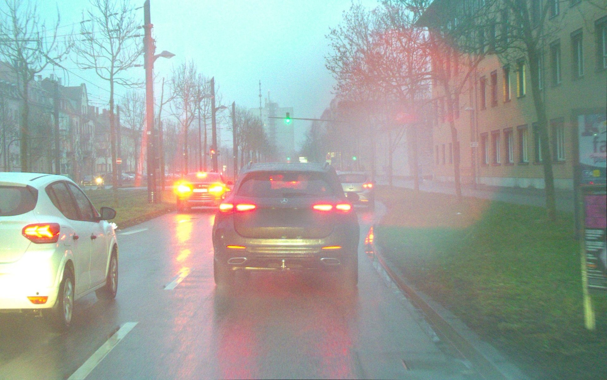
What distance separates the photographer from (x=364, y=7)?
50175 millimetres

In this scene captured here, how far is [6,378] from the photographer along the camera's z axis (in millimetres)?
8873

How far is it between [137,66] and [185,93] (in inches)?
523

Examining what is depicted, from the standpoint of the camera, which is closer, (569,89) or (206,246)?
(569,89)

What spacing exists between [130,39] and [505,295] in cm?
2818

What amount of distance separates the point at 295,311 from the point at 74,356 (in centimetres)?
418

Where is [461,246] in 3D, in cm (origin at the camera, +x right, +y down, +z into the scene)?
(276, 104, 1874)

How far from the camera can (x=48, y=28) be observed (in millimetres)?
25366

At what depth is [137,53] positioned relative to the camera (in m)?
38.3

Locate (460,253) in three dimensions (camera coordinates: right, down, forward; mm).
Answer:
(2562, 1078, 17420)

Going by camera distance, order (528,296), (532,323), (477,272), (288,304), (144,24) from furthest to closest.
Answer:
1. (144,24)
2. (477,272)
3. (288,304)
4. (528,296)
5. (532,323)

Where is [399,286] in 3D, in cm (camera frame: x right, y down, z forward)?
(117, 118, 1292)

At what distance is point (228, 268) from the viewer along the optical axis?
42.3 feet

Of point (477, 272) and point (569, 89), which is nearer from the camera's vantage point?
point (569, 89)

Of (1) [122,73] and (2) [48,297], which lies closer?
(2) [48,297]

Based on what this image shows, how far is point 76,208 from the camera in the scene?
30.2 feet

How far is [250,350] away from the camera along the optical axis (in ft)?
42.0

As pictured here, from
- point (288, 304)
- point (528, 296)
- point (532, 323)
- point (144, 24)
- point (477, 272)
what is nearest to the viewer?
point (532, 323)

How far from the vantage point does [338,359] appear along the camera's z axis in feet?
41.8

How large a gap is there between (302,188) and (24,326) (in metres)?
4.73

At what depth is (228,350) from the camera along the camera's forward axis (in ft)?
42.2

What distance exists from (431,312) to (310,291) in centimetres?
161

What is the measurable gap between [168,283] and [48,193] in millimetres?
3707
